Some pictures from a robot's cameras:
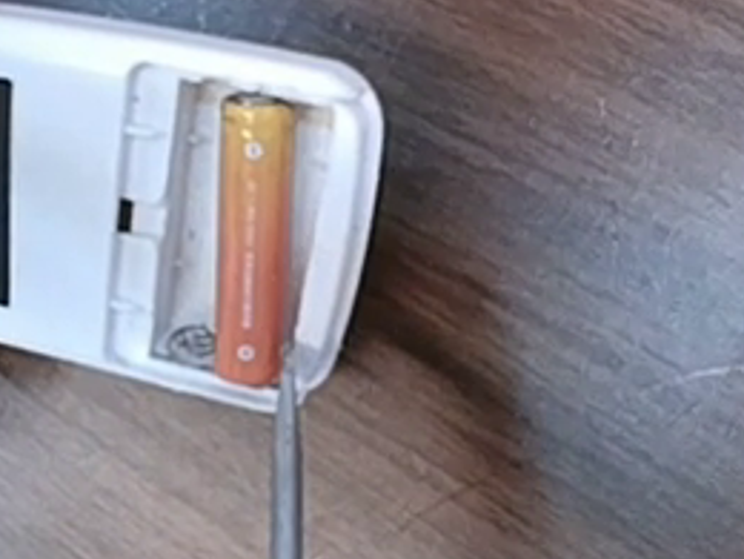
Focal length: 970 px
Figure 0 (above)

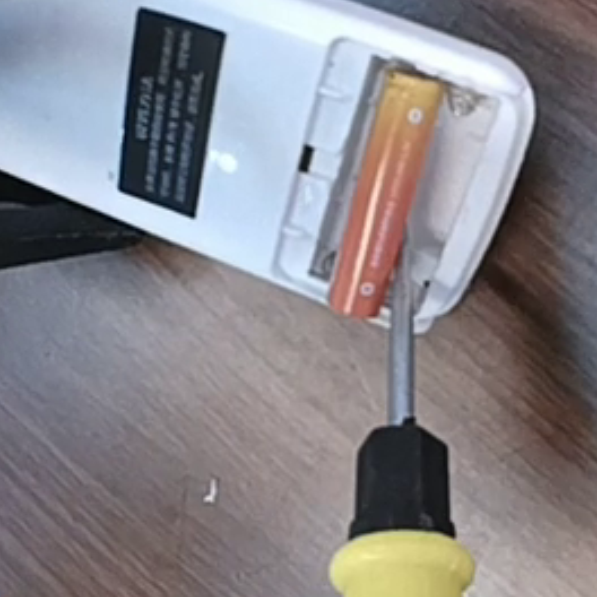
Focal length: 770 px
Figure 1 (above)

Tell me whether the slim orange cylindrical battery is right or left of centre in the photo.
right
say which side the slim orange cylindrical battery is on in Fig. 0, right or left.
left
